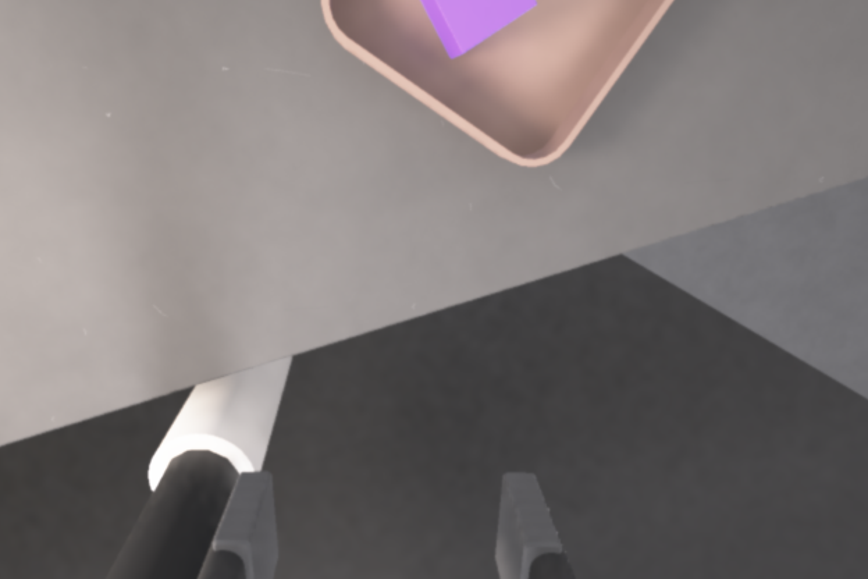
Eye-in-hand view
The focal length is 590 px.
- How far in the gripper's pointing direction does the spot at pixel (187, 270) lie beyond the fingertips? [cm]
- 34.5 centimeters
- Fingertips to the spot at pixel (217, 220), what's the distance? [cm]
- 36.9 centimeters
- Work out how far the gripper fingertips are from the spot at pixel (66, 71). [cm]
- 41.8 centimeters
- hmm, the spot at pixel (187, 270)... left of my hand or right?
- Left
